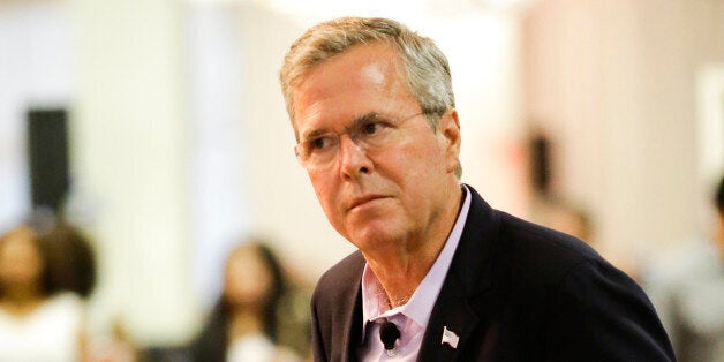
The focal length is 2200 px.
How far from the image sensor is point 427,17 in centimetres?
1555

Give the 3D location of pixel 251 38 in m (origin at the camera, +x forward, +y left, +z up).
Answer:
(15.05, 0.75, 0.97)

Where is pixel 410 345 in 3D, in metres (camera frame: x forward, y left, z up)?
(3.50, -0.08, -0.26)

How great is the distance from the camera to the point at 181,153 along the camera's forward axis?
14930 mm

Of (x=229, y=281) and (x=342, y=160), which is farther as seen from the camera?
(x=229, y=281)

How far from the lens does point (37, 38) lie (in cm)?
1523

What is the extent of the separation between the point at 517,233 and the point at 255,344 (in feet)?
23.4

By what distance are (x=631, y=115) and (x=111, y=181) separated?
3695 millimetres

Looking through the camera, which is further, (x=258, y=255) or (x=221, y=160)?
(x=221, y=160)

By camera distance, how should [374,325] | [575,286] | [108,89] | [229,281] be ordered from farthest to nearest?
[108,89] → [229,281] → [374,325] → [575,286]

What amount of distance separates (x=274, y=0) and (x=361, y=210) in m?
11.5

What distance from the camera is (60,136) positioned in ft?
48.1

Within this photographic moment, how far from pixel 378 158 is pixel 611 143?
12622 millimetres

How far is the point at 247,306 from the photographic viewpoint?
10562mm

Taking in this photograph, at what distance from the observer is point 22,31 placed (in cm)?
1530

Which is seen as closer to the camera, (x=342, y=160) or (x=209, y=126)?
(x=342, y=160)

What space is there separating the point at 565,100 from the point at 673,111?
1.39 metres

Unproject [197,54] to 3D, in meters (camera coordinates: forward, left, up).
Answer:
(14.88, 1.11, 0.85)

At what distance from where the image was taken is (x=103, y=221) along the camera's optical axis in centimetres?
1485

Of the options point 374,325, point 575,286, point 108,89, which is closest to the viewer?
point 575,286

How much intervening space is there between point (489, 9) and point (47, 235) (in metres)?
6.54

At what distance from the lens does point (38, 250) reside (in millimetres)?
10203

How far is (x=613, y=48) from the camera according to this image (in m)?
15.8
